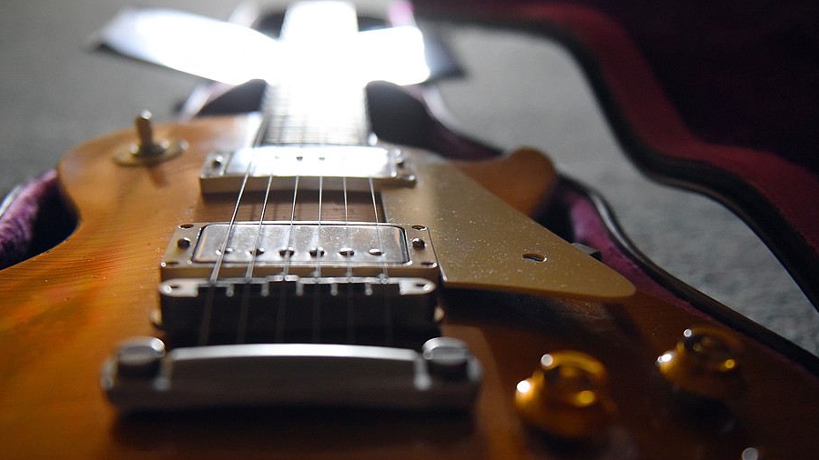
| gripper opening for the guitar neck | 51 mm. |
| the tune-o-matic bridge tip-to-tip length | 84 mm. |
| the chrome pickup cover at <299, 249> tip-to-tip length | 89 mm. |
| front-most of the tune-o-matic bridge, the guitar neck | The tune-o-matic bridge. |
| estimated depth of the chrome pickup cover at <299, 249> | 276 mm. |
